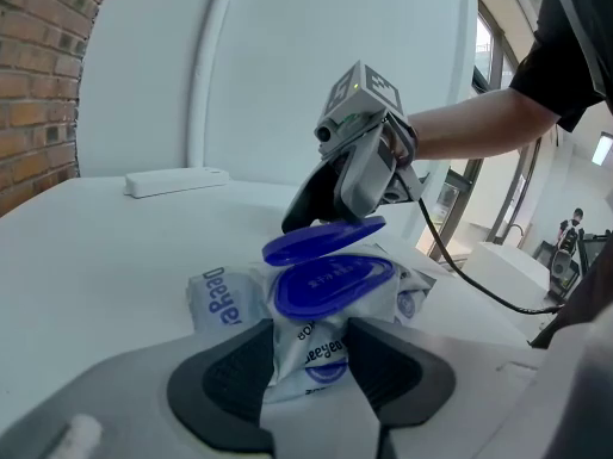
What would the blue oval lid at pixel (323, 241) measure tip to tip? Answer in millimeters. 88 millimeters
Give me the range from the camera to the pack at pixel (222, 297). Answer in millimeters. 107 millimeters
